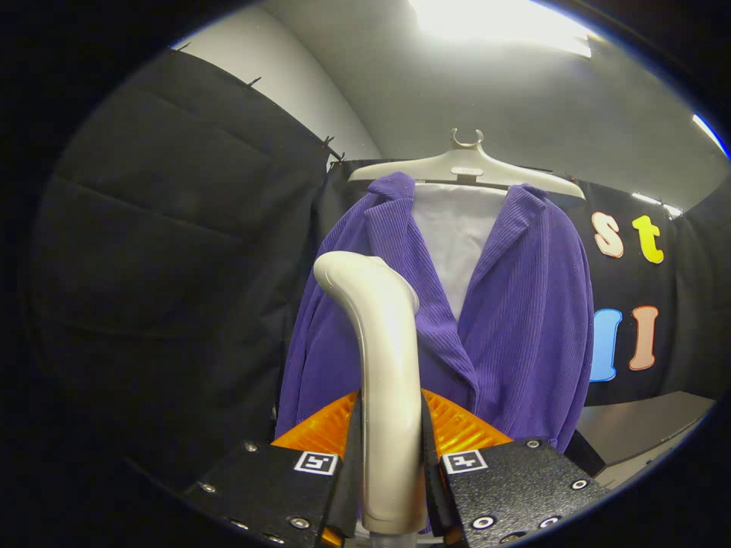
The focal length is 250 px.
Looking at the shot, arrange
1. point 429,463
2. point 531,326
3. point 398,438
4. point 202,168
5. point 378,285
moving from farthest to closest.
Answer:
point 202,168 → point 531,326 → point 378,285 → point 398,438 → point 429,463

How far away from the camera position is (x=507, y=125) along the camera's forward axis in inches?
70.51

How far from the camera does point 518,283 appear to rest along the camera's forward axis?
228 millimetres

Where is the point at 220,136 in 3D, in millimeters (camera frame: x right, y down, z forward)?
(-509, -538, 616)

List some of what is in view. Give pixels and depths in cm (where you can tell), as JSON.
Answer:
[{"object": "purple jacket", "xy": [504, 320], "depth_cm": 22.0}, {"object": "jacket you see hanger", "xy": [466, 166]}, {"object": "steamer handle", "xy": [386, 365], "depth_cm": 11.5}]

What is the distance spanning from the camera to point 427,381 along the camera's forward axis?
0.730 feet

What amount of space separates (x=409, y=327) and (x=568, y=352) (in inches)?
8.43

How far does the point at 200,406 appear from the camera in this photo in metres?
0.546

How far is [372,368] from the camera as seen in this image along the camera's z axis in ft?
0.381

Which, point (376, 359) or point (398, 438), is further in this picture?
point (376, 359)

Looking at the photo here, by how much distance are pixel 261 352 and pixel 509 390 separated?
2.489 ft

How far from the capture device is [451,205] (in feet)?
0.992

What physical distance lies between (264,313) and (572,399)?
0.834m

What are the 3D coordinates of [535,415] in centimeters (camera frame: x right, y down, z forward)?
(17.9, 17.5, 17.9)

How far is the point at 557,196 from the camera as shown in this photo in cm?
28.0

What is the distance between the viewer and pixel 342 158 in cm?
127.7

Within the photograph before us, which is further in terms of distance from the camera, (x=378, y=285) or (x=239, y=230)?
(x=239, y=230)
